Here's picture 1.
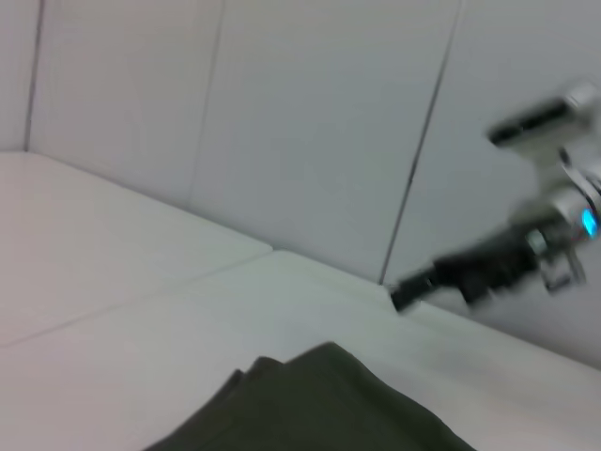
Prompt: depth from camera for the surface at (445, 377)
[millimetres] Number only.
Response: 638

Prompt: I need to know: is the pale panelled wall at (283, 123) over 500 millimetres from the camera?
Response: Yes.

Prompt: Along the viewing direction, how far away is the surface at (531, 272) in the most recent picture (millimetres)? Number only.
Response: 492

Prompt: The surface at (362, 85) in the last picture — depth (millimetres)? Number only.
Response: 853

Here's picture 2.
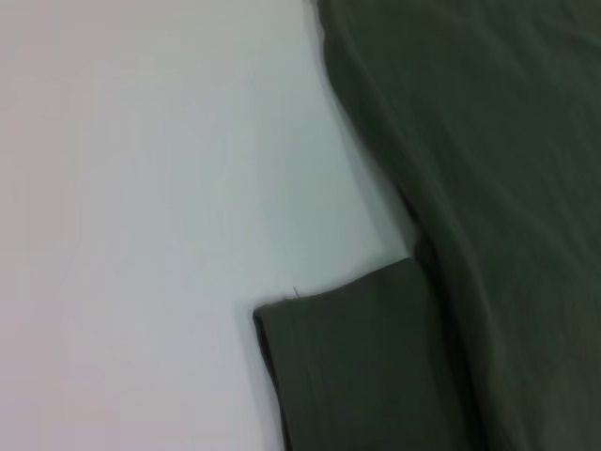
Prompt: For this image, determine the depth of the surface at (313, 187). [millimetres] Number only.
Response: 255

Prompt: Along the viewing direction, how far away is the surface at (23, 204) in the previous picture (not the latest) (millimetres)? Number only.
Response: 841

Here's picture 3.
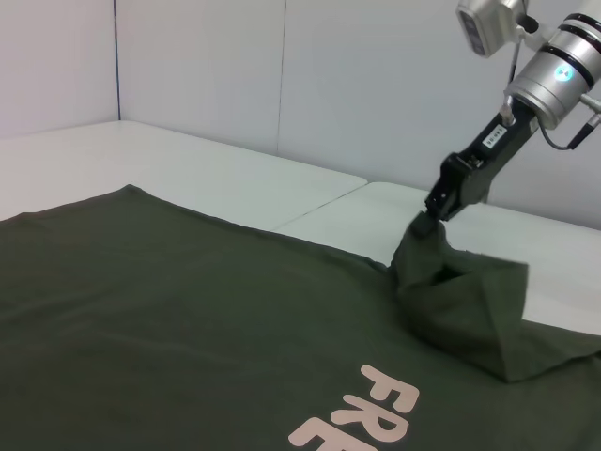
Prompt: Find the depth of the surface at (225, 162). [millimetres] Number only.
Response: 958

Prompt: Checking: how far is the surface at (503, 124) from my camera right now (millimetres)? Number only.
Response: 475

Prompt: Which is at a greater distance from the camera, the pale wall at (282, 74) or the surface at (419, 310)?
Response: pale wall at (282, 74)

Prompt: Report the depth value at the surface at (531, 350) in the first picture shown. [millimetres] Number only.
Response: 784

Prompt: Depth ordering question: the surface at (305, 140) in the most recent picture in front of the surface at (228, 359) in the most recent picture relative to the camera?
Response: No.

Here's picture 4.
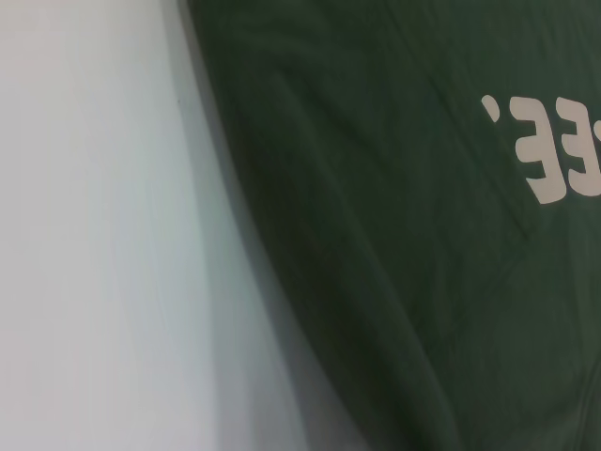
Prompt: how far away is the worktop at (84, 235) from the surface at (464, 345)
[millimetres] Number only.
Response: 148

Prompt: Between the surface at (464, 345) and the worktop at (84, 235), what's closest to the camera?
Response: worktop at (84, 235)

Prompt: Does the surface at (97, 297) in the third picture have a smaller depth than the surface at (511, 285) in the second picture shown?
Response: No.

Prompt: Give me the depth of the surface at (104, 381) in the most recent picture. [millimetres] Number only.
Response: 155

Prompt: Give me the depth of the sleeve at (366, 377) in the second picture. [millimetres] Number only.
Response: 221

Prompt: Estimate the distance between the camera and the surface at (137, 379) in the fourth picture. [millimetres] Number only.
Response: 160

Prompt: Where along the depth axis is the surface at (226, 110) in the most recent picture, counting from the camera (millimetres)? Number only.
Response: 192

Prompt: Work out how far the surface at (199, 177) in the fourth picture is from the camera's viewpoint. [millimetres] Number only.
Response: 183

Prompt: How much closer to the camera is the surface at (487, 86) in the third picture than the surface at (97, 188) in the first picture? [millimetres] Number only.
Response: 206

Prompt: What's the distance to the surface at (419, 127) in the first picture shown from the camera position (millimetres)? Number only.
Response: 830

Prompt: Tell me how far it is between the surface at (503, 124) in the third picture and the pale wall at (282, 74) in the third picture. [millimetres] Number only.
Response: 556

